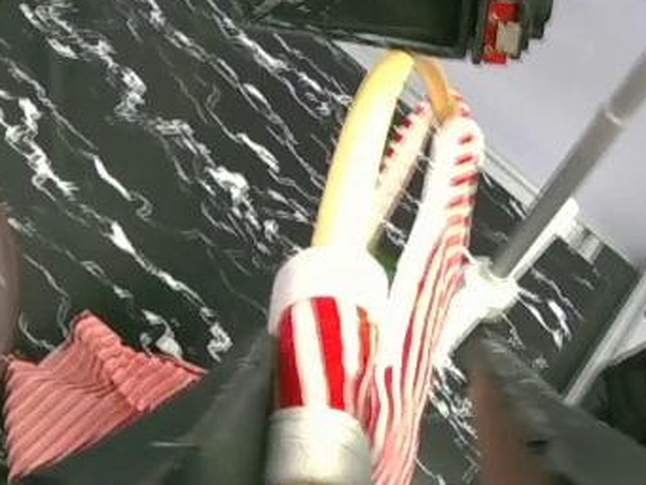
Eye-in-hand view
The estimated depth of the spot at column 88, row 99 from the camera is 73.3 cm.
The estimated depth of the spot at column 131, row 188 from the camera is 68.8 cm.
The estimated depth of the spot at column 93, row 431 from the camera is 53.3 cm.
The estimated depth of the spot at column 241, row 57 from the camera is 83.3 cm.
